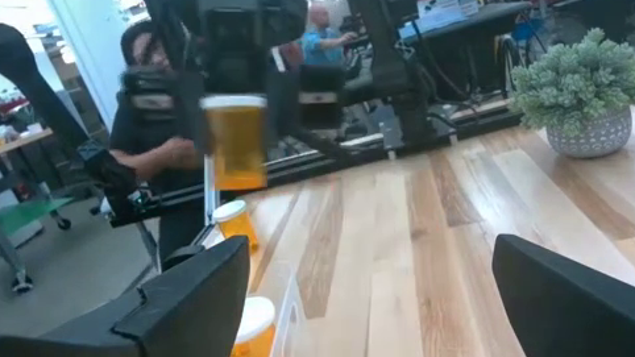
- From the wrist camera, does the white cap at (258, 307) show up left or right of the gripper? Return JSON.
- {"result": "left"}
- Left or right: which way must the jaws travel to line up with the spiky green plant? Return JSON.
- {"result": "right"}
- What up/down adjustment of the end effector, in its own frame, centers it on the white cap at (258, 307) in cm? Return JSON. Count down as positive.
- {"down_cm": 14.3}
